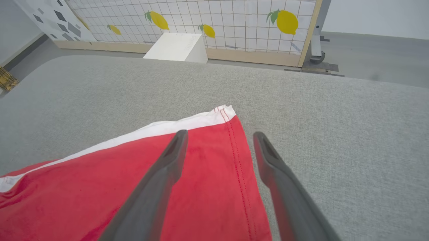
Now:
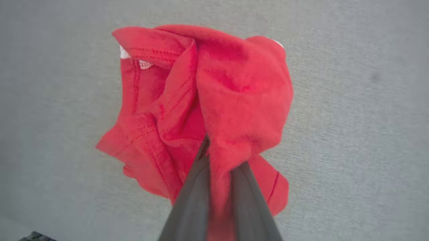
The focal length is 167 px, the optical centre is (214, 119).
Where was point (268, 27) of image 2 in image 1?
[327, 150]
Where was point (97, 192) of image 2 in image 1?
out of view
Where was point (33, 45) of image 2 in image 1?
[70, 151]
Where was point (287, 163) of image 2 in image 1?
out of view
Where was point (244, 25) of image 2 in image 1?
[296, 146]
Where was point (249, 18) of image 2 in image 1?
[301, 138]
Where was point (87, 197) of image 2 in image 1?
out of view
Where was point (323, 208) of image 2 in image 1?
out of view
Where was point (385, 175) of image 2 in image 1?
out of view
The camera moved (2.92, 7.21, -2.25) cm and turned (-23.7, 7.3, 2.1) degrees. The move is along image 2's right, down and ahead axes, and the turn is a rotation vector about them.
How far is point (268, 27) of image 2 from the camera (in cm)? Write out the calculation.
Match in image 1: (327, 150)
Lens distortion: small
Without the rotation = (327, 150) rotated by (23.7, -7.3, -2.1) degrees = (299, 76)
Shift in y = 76 - 27 = 49 px
Pixels from centre = 76 - 119 = -43 px
Depth = (focal length × move down - pixels from centre × move ahead) / shift = (167 × 7.21 - (-43) × (-2.25)) / 49 = (1204.07 - 96.75) / 49 = 1107.32 / 49 = 22.6 cm
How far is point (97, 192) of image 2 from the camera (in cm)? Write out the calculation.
Match in image 1: out of view, so can't triangulate
Estimated depth ≈ 20.6 cm
